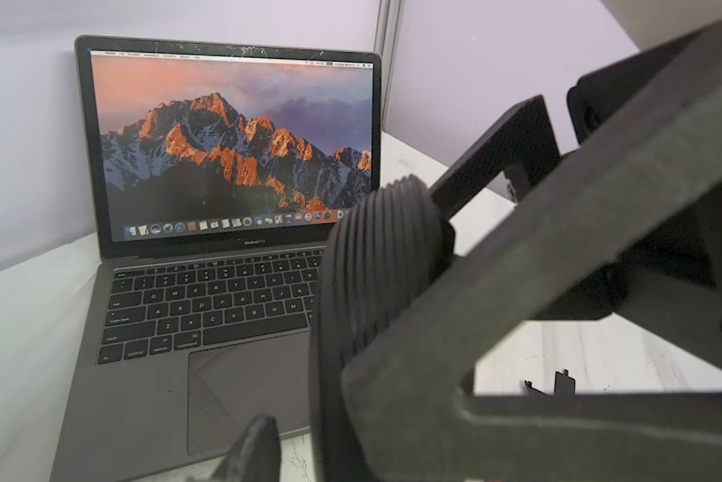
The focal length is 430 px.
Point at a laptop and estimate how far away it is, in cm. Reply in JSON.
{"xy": [234, 137], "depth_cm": 46.1}
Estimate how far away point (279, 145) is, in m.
0.481
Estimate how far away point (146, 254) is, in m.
0.454
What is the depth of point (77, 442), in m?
0.310
